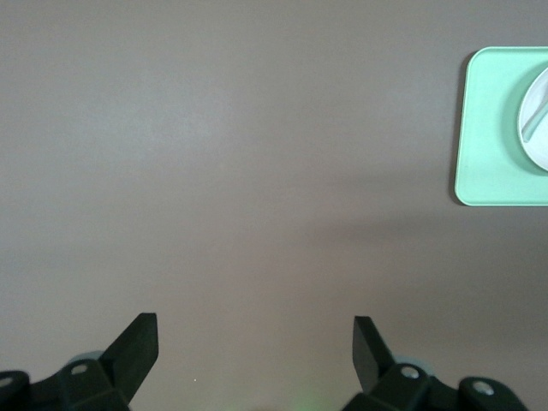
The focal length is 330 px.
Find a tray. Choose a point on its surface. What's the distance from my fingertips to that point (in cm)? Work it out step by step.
Where the fingertips would meet: at (255, 334), depth ≈ 16.4 cm
Tray: at (497, 175), depth ≈ 58.6 cm
Ahead = object depth − fingertip depth = 58.6 − 16.4 = 42.2 cm
Right of the fingertips ≈ 40.4 cm
Down from the fingertips ≈ -12.3 cm
Total distance = √(ahead² + right² + down²) = √(42.2² + 40.4² + (-12.3)²) = 59.7 cm
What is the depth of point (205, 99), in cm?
56.3
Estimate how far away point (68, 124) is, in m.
0.569
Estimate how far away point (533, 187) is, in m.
0.590
